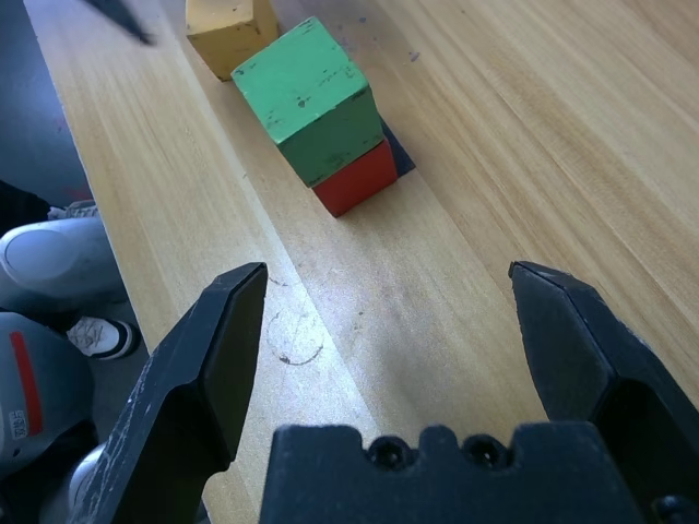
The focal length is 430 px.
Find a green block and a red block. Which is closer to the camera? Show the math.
Green block: pixel (307, 92), depth ≈ 15.4 cm
Red block: pixel (372, 171), depth ≈ 20.2 cm
Depths: 15.4 < 20.2
Answer: green block
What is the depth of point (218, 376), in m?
0.086
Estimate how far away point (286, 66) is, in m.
0.159
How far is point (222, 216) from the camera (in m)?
0.238
